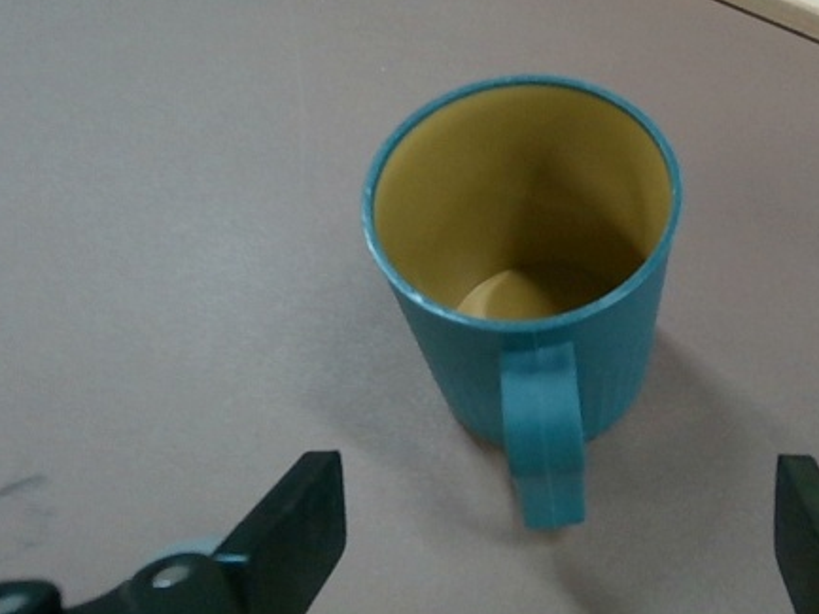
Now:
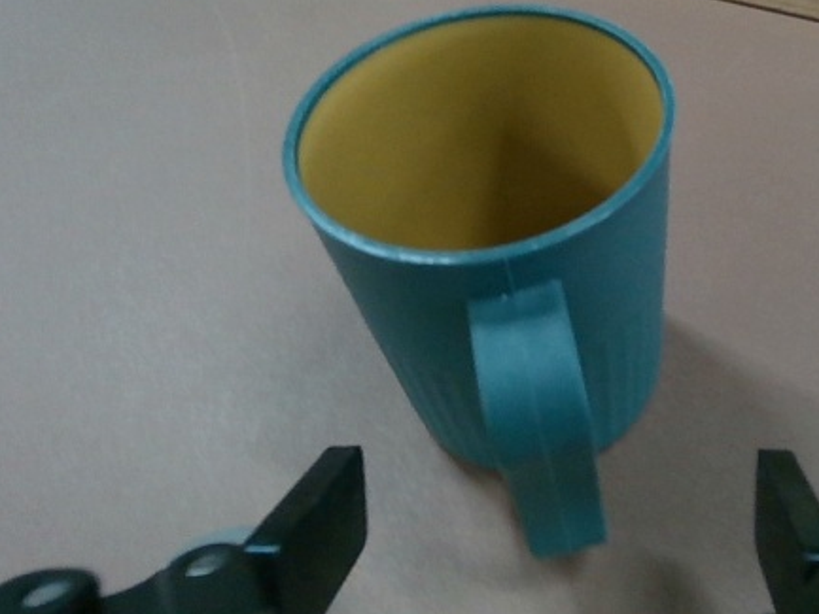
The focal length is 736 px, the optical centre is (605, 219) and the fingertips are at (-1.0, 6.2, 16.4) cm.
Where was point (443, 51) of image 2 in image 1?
[490, 111]
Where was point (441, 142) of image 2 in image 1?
[481, 177]
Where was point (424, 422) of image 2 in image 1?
[447, 401]
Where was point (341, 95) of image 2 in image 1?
[405, 149]
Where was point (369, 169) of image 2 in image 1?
[421, 200]
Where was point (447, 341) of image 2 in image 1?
[478, 368]
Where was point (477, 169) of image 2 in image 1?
[509, 195]
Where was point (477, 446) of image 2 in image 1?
[490, 429]
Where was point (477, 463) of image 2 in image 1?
[487, 439]
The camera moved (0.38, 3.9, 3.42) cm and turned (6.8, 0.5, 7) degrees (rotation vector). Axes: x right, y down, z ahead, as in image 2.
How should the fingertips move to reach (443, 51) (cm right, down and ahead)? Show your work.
Same point in image 1: (490, 111)
Lens distortion: small
With the camera's turn undone = (490, 111) rotated by (-6.8, -0.5, -7) degrees = (478, 214)
Shift in y = 214 - 51 = 163 px
Pixels from centre = 214 - 219 = -5 px
Depth = (focal length * move down - pixels from centre * move ahead) / shift = (736 * 3.9 - (-5) * 3.42) / 163 = (2870.4 - (-17.1)) / 163 = 2887.5 / 163 = 17.7 cm
Right of the camera = (x - centre x) * depth / focal length = (443 - 605) * 17.7 / 736 = -3.9 cm
Down from the camera = (y - centre y) * depth / focal length = (51 - 219) * 17.7 / 736 = -4.0 cm
Offset = (right, down, depth) - fingertips = (-3.9, -4.0, 17.7) - (-1.0, 6.2, 16.4) = (-2.9, -10.2, 1.3) cm
Between the fingers? no
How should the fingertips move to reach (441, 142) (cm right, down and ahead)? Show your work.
Same point in image 1: (481, 177)
Lens distortion: small
With the camera's turn undone = (481, 177) rotated by (-6.8, -0.5, -7) degrees = (475, 280)
Shift in y = 280 - 142 = 138 px
Pixels from centre = 280 - 219 = 61 px
Depth = (focal length * move down - pixels from centre * move ahead) / shift = (736 * 3.9 - 61 * 3.42) / 138 = (2870.4 - 208.62) / 138 = 2661.78 / 138 = 19.3 cm
Right of the camera = (x - centre x) * depth / focal length = (441 - 605) * 19.3 / 736 = -4.3 cm
Down from the camera = (y - centre y) * depth / focal length = (142 - 219) * 19.3 / 736 = -2.0 cm
Offset = (right, down, depth) - fingertips = (-4.3, -2.0, 19.3) - (-1.0, 6.2, 16.4) = (-3.3, -8.2, 2.9) cm
Between the fingers? no
